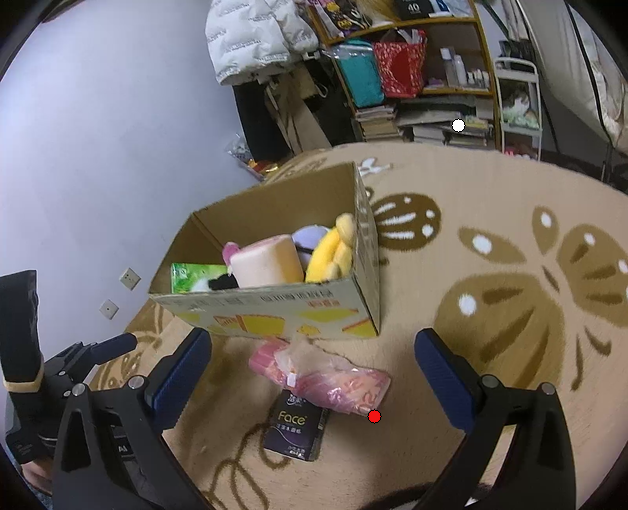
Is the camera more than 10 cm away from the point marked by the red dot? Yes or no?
yes
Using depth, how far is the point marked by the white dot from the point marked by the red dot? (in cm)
approx. 111.2 cm
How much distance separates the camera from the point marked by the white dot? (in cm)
approx. 79.1 cm
